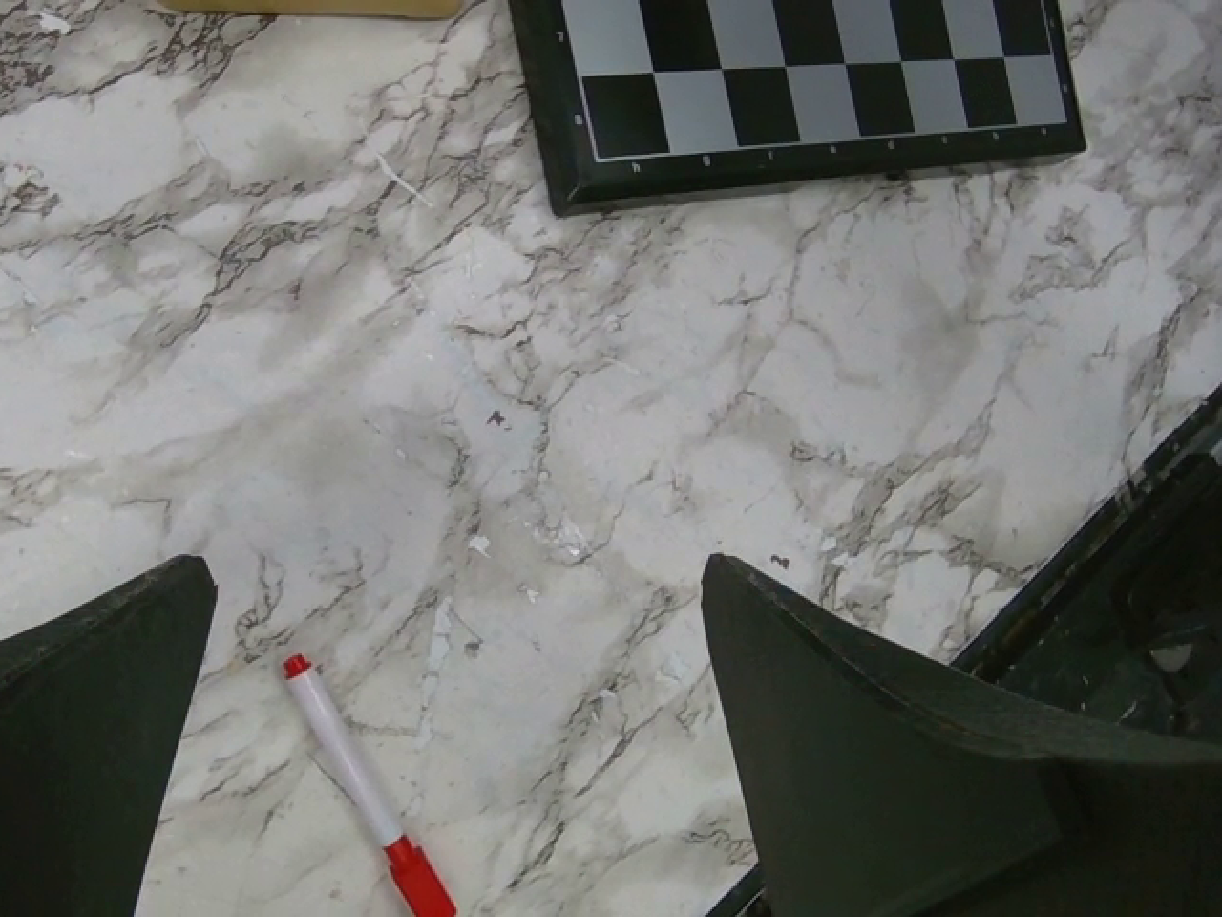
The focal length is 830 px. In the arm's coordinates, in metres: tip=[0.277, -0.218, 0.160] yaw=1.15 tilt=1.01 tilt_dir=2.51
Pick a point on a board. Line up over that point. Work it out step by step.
Board: at (697, 94)
Where the gripper would land: (338, 566)
Error right in the image ≈ 0.134 m
Error up in the image ≈ 0.183 m
Image right, in the arm's axes = (cos(yaw), sin(yaw)) = (cos(1.15), sin(1.15)) = (0.408, 0.913)
Image up, in the arm's axes = (-sin(yaw), cos(yaw)) = (-0.913, 0.408)
Move = error right * image right + error up * image up = 0.134 * (0.408, 0.913) + 0.183 * (-0.913, 0.408) = (-0.112, 0.197) m
Target = tip + move = (0.277, -0.218) + (-0.112, 0.197) = (0.165, -0.021) m
Distance to move = sqrt((-0.112)^2 + 0.197^2) = 0.227 m
Lined up already (within 0.02 m)? 0.227 >= 0.02, so no
